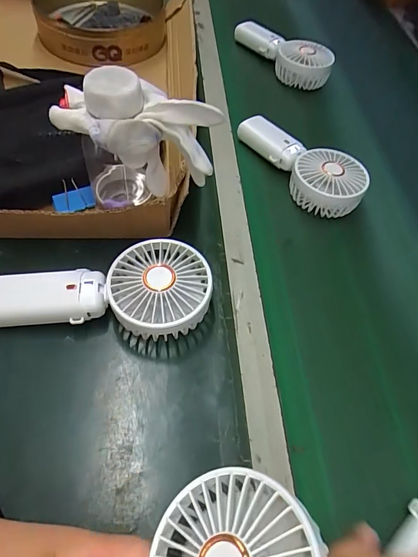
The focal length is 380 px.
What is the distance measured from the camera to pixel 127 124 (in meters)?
0.283

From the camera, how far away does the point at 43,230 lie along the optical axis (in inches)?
14.20

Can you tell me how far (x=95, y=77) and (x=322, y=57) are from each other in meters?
0.442

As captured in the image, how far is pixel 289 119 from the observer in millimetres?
638

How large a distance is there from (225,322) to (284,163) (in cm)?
24.0

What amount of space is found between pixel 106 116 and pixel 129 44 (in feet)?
1.065

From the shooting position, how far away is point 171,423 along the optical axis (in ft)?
0.999

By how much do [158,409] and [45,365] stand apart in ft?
0.329

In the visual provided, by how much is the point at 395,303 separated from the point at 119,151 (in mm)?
395

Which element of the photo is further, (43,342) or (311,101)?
(311,101)

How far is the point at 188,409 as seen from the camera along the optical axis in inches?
12.25

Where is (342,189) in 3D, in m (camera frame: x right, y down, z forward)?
(0.154, -0.102, 0.438)

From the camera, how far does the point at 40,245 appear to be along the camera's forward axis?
38.2cm

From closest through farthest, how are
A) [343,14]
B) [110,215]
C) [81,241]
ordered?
[110,215] → [81,241] → [343,14]

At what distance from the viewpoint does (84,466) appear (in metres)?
0.281

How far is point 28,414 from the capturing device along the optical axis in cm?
29.1

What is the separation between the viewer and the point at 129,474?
282 millimetres

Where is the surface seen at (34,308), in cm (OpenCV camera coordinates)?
(-14.3, 2.5, 31.4)

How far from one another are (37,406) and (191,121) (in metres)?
0.252

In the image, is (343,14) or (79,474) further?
(343,14)

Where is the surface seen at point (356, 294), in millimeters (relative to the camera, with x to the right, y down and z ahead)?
(190, 21, 493)

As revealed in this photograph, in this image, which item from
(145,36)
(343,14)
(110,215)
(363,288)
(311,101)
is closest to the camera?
(110,215)
